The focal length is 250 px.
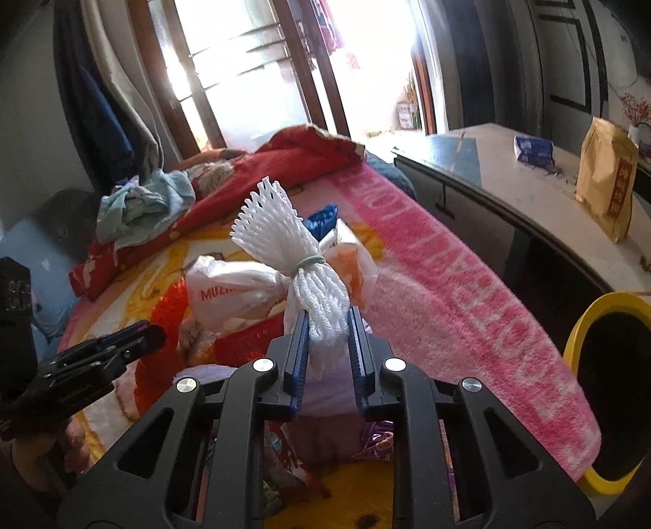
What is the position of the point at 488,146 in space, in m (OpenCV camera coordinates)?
(0.633, -0.439, 0.755)

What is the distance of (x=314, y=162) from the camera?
0.46 m

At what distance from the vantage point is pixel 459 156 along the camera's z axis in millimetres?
731

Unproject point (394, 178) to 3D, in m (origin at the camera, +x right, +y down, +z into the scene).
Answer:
(0.190, -0.222, 0.654)

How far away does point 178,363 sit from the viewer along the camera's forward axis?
0.17 meters

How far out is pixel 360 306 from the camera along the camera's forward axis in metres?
0.21

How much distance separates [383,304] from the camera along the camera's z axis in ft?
0.72

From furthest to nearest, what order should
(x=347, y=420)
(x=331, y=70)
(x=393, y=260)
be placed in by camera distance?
(x=331, y=70) > (x=393, y=260) > (x=347, y=420)

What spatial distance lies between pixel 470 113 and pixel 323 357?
190.0 centimetres

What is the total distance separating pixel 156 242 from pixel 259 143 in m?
1.25

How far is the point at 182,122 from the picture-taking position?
3.818ft

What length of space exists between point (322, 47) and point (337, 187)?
139.9cm

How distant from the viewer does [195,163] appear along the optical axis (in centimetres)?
109.0

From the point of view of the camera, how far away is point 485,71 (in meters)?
1.13

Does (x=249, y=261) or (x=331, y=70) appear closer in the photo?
(x=249, y=261)

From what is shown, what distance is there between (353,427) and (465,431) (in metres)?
0.12

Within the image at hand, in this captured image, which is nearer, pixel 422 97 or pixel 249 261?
pixel 249 261

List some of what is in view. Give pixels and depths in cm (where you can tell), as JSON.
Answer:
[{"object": "tan paper bag", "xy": [606, 178]}, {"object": "table", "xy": [488, 178], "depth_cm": 58.3}, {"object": "blue packet", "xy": [532, 149]}, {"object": "white printed bag", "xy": [240, 293], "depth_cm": 20.5}, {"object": "yellow-rimmed bin", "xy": [610, 390]}]
